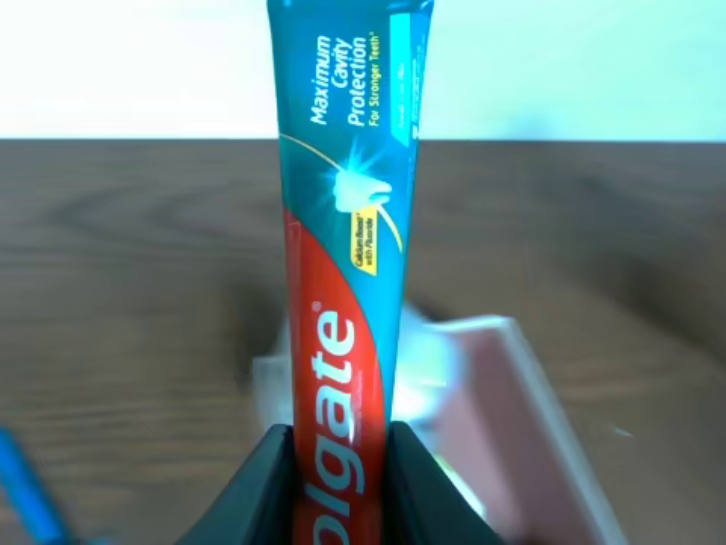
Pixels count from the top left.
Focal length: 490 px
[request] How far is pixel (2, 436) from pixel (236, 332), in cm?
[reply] 18 centimetres
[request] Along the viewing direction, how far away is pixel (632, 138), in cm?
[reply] 73 centimetres
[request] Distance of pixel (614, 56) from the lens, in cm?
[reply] 58 centimetres
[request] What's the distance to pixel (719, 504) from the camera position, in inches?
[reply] 18 inches
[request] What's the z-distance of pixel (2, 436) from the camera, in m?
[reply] 0.32 metres
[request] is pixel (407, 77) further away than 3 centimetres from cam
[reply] yes
